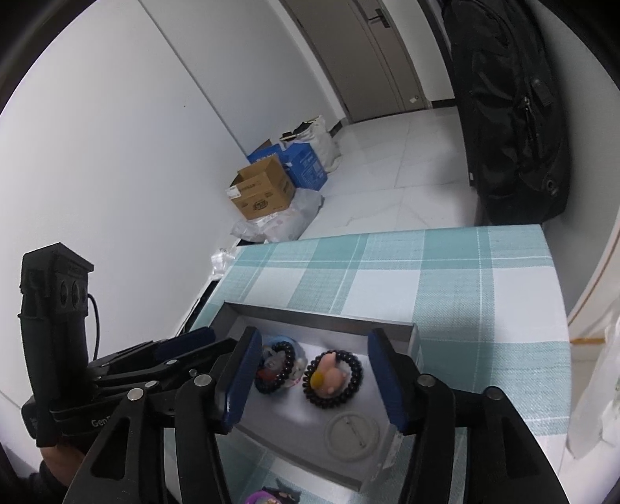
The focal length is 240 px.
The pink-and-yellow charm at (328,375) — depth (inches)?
about 6.5 in
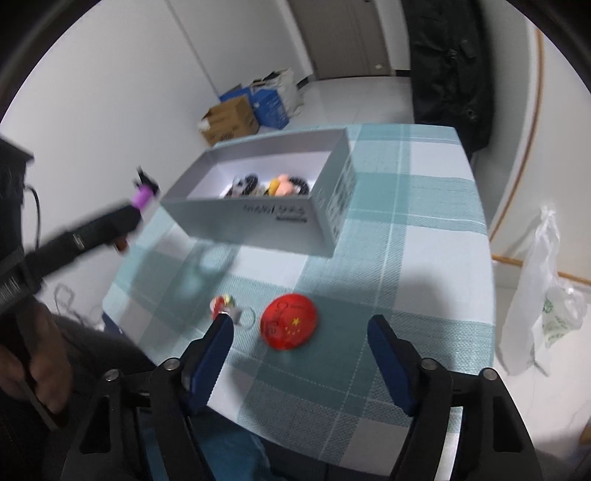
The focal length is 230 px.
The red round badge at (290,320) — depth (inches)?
about 5.9 in
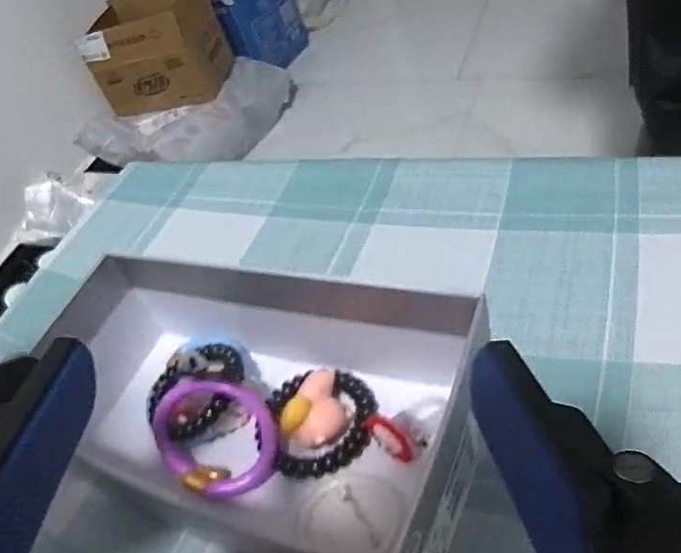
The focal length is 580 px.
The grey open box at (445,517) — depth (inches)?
about 6.9 in
